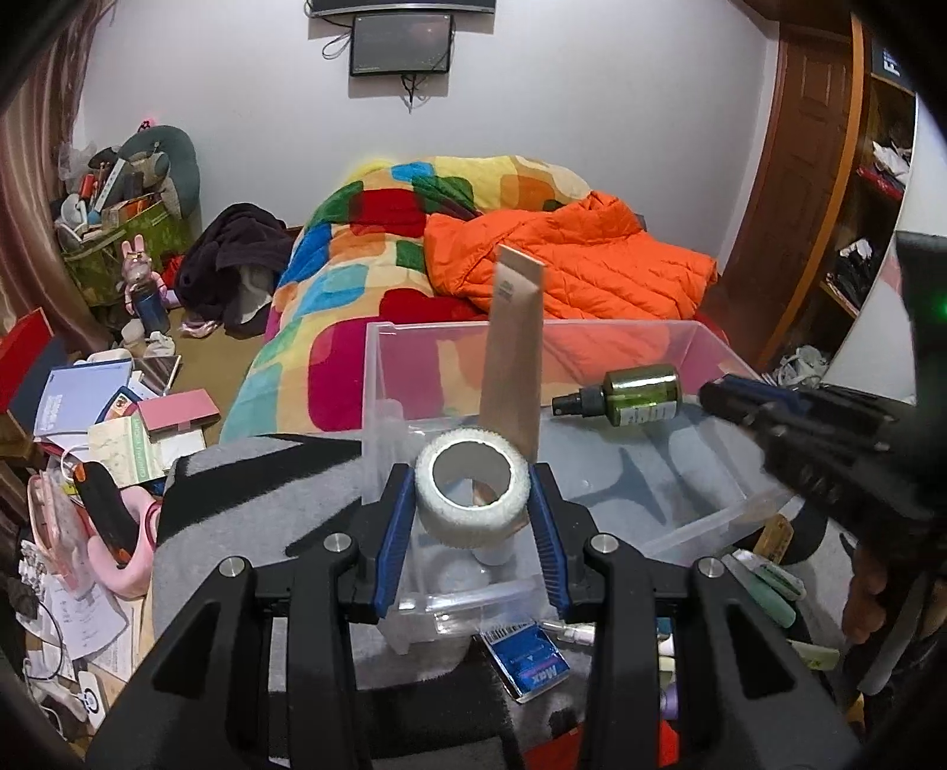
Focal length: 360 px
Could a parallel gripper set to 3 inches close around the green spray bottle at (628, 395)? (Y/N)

Y

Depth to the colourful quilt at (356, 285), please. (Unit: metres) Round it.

Approx. 0.55 metres

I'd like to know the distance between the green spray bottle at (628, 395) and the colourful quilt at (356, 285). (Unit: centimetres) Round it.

Approx. 46 centimetres

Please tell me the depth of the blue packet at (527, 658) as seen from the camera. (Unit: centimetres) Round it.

Approx. 13 centimetres

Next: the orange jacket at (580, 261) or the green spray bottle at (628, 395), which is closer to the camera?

The green spray bottle

